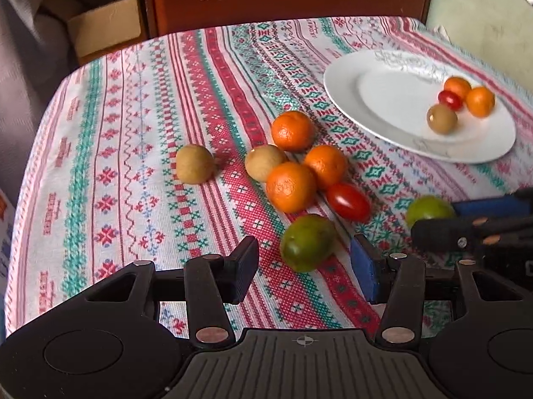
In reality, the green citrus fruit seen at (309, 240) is 3.2 cm wide.
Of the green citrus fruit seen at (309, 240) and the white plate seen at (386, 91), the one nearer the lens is the green citrus fruit.
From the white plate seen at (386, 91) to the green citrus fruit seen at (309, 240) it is 21.0 cm.
